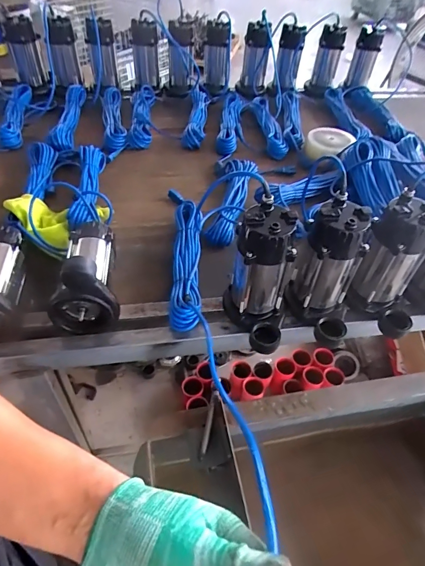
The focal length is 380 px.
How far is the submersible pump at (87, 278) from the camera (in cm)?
73.4
